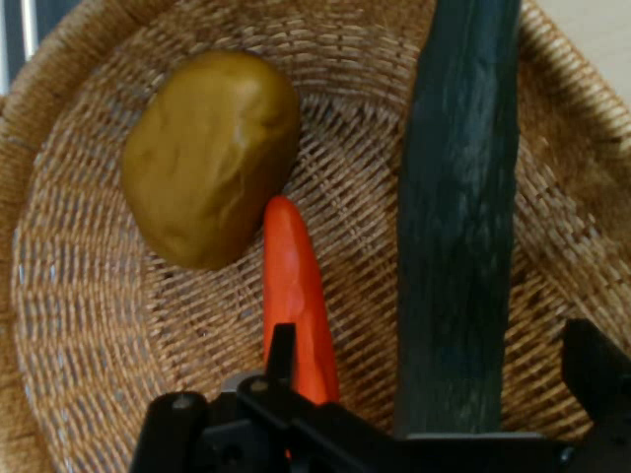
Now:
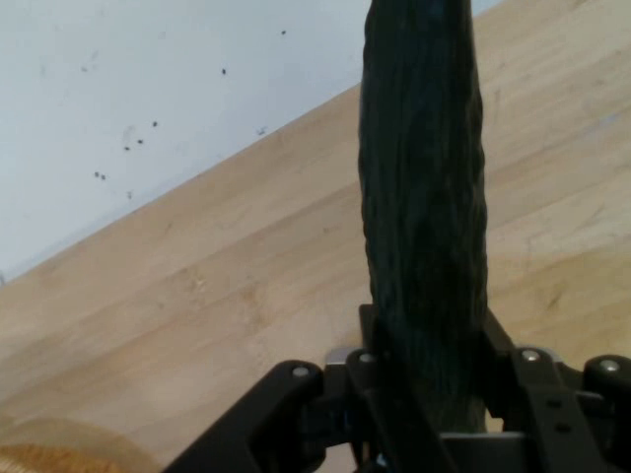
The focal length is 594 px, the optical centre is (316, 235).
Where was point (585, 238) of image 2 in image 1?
out of view
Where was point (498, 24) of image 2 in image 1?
out of view
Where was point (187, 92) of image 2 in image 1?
out of view
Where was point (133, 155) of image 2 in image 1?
out of view
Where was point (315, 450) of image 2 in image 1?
moved
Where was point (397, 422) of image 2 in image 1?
on the gripper
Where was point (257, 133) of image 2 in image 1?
out of view
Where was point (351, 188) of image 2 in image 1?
out of view
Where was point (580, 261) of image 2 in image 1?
out of view
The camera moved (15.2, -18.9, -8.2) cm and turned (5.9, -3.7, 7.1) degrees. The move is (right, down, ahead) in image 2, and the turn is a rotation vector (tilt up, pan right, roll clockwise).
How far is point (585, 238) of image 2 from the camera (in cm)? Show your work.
Match in image 1: out of view, so can't triangulate
Depth ≈ 26.0 cm
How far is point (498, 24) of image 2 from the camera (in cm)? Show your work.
Match in image 1: out of view, so can't triangulate
Depth ≈ 28.3 cm
